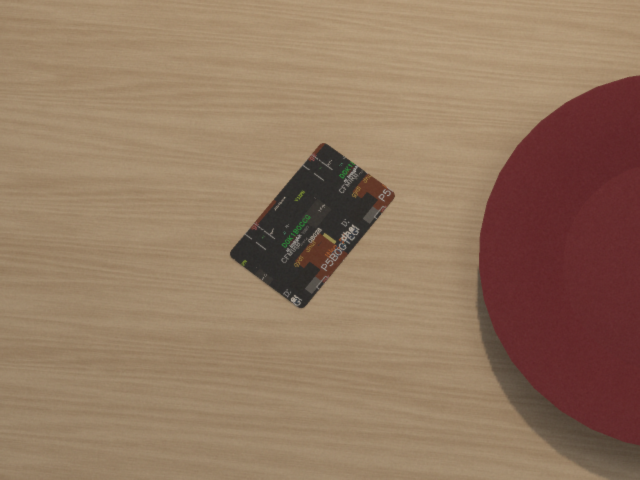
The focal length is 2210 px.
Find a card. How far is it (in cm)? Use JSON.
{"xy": [312, 225], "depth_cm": 124.2}
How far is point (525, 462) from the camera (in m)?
1.190
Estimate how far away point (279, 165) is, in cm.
125.7
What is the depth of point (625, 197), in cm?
123.0
